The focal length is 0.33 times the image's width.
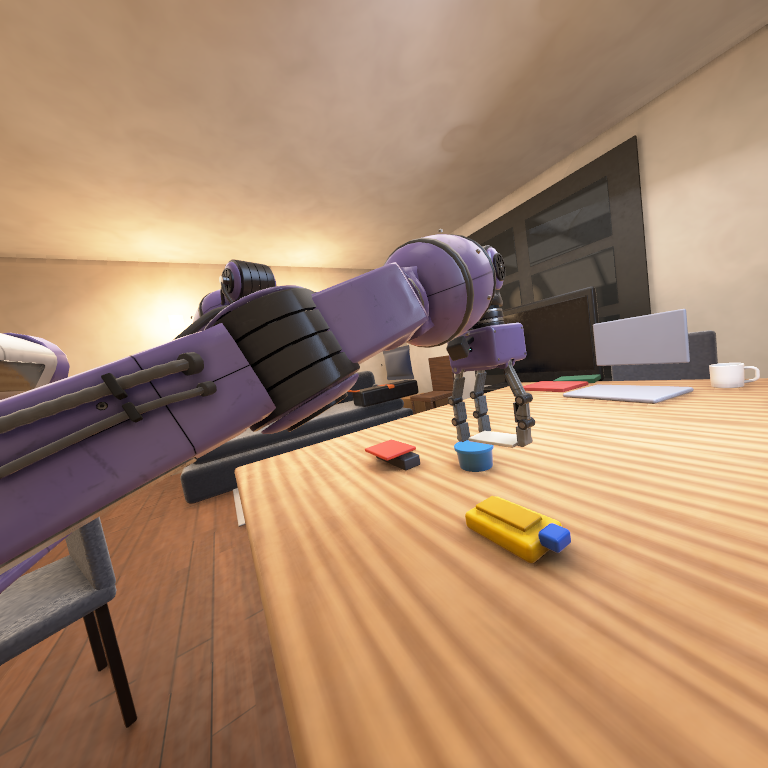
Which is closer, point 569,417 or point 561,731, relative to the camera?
point 561,731

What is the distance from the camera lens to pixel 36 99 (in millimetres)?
1592

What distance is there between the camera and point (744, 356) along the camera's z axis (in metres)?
2.17

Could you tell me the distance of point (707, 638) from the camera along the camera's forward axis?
11.10 inches

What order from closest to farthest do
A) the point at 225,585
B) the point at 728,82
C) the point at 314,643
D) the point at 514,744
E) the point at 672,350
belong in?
the point at 514,744, the point at 314,643, the point at 672,350, the point at 225,585, the point at 728,82

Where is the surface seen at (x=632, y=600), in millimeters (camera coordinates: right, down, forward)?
(296, 258, 332)

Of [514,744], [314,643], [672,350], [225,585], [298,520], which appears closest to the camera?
[514,744]

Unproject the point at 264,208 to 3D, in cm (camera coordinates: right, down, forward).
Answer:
(-126.1, -185.2, 294.7)

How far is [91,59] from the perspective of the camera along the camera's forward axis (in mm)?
1450

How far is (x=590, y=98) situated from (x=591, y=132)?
49.7 centimetres

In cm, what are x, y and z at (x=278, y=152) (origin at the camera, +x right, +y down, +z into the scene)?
(-84.8, -186.1, 224.5)

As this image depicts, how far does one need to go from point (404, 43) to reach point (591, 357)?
2633 mm

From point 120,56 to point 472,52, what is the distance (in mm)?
1968

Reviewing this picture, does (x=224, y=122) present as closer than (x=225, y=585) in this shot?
No

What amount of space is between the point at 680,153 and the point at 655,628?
3.58 meters

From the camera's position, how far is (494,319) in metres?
0.41

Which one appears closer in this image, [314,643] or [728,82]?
[314,643]

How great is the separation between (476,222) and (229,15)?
3321 millimetres

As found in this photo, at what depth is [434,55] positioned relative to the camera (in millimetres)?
1704

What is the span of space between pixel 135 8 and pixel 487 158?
263.9cm

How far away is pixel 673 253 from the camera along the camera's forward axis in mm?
2389

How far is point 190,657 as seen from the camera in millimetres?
1144

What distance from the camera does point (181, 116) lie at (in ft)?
5.99
